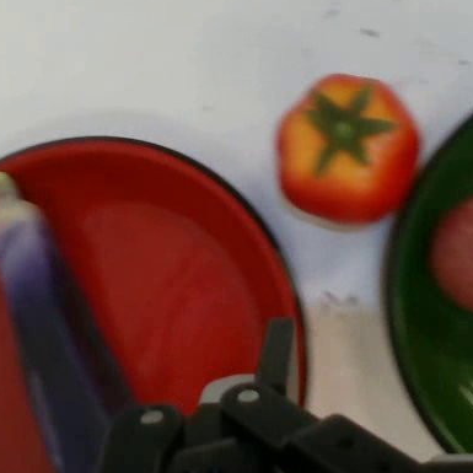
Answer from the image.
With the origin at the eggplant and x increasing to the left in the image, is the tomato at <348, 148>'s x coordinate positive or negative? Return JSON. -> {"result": "negative"}
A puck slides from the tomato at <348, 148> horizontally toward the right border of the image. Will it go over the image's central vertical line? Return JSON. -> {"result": "no"}
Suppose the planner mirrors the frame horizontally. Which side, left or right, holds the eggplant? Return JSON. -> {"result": "right"}
